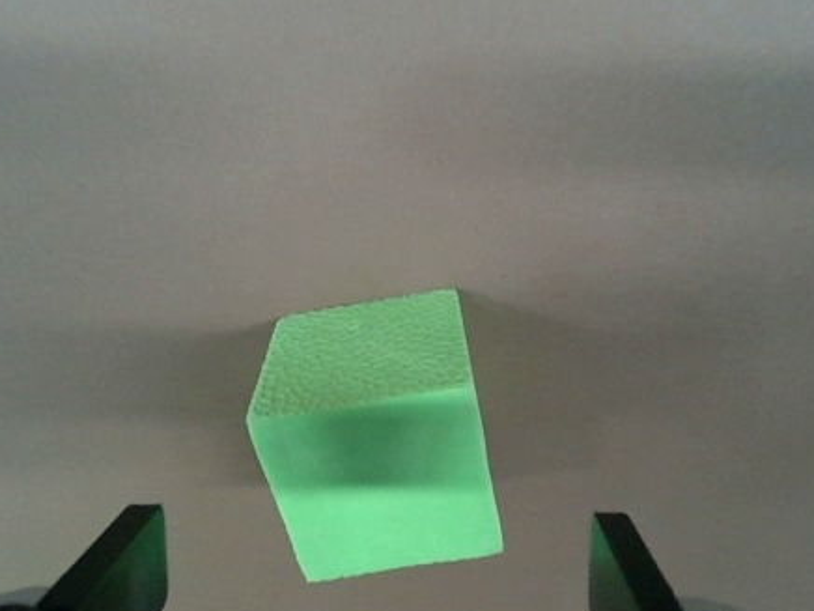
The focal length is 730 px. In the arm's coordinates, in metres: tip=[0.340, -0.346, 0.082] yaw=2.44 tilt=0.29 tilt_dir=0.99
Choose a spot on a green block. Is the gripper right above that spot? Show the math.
Green block: at (366, 432)
Where the gripper would land: (380, 463)
Gap right in the image ≈ -0.003 m
Gap up in the image ≈ 0.009 m
Image right, in the arm's axes = (cos(yaw), sin(yaw)) = (cos(2.44), sin(2.44)) = (-0.764, 0.645)
Image up, in the arm's axes = (-sin(yaw), cos(yaw)) = (-0.645, -0.764)
Move = gap right * image right + gap up * image up = -0.003 * (-0.764, 0.645) + 0.009 * (-0.645, -0.764) = (-0.004, -0.009) m
Goal = tip + move = (0.340, -0.346) + (-0.004, -0.009) = (0.336, -0.355) m
Length of the move = sqrt((-0.004)^2 + (-0.009)^2) = 0.010 m
Lined up (within 0.02 m)? 0.010 < 0.02, so yes
